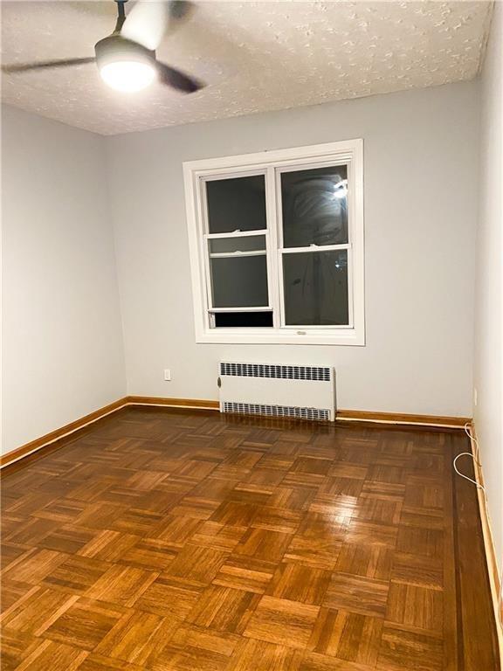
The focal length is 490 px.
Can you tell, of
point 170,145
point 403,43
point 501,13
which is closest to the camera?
point 501,13

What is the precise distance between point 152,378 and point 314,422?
164 cm

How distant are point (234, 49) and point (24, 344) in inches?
96.3

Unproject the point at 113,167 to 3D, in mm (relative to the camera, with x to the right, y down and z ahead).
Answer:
(-1259, -1529, 4465)

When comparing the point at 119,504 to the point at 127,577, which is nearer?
the point at 127,577

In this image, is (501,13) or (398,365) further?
(398,365)

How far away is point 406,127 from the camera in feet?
11.7

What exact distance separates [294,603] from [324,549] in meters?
0.39

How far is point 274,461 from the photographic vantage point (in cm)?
331

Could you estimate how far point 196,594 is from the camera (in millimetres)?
2047

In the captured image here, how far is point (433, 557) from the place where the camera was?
7.22 ft

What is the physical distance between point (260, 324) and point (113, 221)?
1.67 m

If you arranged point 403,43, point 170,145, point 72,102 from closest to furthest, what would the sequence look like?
point 403,43 → point 72,102 → point 170,145

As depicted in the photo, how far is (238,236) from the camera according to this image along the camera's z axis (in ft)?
14.0

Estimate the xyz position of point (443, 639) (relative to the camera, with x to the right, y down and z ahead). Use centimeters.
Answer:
(68, 108, 174)

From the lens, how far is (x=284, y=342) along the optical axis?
416 cm

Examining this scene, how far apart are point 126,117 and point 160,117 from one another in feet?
0.86

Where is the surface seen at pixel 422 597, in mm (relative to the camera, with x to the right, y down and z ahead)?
(680, 1042, 1956)

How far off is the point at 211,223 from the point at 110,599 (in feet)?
10.3

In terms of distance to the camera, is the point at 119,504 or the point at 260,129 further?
the point at 260,129

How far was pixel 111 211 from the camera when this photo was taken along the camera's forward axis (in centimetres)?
454

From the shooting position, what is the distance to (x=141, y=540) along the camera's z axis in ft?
8.09

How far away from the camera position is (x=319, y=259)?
13.4 feet
